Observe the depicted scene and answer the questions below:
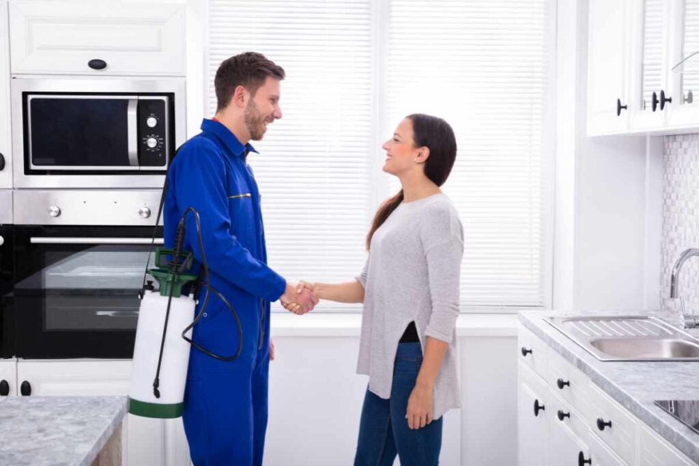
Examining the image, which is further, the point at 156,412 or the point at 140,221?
the point at 140,221

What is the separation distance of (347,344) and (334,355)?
0.07m

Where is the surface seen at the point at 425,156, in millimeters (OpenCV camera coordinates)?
(219, -220, 2242)

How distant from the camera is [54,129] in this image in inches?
109

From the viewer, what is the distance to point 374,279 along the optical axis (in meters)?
2.26

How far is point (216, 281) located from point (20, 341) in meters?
1.06

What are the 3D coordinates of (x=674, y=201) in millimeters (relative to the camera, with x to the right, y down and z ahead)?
(1227, -119, 2943)

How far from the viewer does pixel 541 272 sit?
3.46 metres

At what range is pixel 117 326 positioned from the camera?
283 cm

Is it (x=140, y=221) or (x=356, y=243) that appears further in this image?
(x=356, y=243)

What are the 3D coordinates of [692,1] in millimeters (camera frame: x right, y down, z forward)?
(950, -641, 2156)

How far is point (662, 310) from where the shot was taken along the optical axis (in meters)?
2.92

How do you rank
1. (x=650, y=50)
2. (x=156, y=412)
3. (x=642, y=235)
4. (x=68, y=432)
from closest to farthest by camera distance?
(x=68, y=432) → (x=156, y=412) → (x=650, y=50) → (x=642, y=235)

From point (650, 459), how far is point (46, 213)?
2133 mm

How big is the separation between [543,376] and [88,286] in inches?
63.4

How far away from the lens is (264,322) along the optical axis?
8.09 feet

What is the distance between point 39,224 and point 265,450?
1274mm

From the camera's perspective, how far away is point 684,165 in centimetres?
285

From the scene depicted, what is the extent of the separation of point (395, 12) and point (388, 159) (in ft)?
4.41

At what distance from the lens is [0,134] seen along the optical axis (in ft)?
9.05

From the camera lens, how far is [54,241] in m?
2.77

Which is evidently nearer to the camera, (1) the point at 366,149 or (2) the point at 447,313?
(2) the point at 447,313

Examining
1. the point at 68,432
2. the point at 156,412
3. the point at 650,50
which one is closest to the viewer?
the point at 68,432
